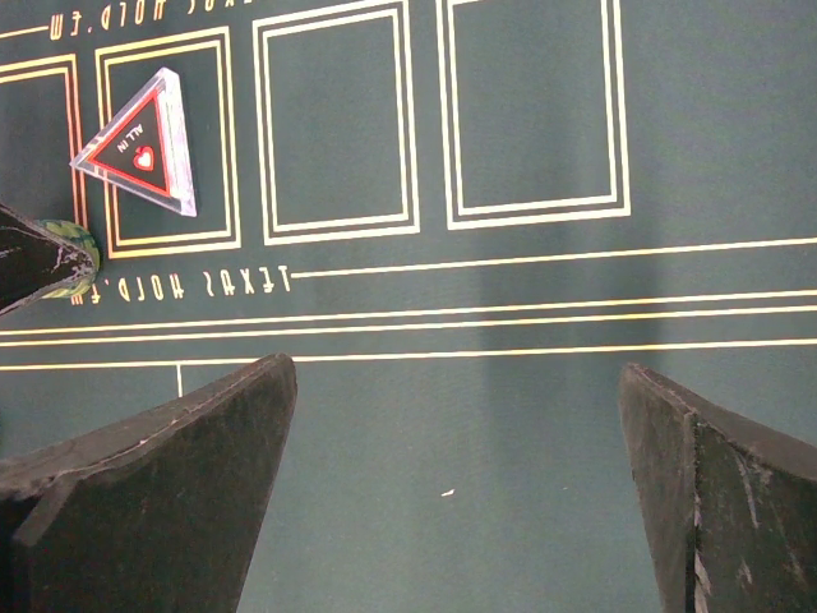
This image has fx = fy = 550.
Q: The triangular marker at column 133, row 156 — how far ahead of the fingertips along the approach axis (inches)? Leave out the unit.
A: 5.6
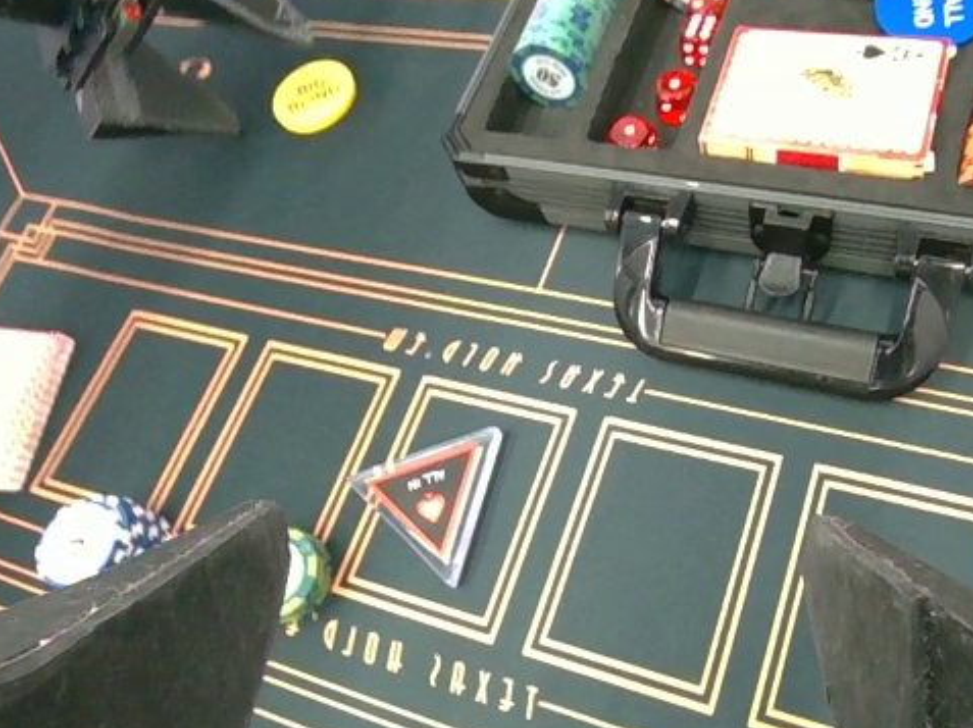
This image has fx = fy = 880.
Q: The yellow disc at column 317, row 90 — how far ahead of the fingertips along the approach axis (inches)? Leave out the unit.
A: 15.4
